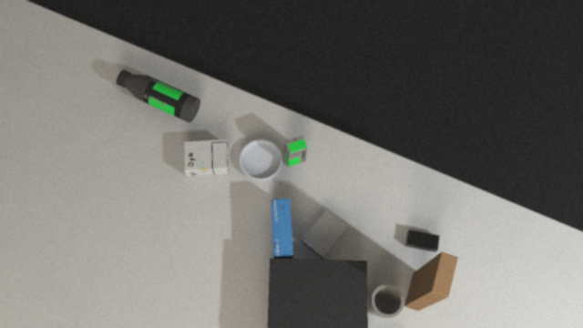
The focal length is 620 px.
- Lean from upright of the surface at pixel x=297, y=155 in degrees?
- 1 deg.
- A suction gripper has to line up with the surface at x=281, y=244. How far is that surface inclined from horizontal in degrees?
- 0 deg.
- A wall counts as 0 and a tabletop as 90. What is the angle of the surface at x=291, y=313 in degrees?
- 90 deg.
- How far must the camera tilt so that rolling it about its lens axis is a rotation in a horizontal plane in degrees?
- 19 deg.
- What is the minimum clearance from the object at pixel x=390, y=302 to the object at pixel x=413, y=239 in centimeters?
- 8.2 cm.
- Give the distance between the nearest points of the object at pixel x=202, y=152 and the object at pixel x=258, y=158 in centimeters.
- 2.0 cm.
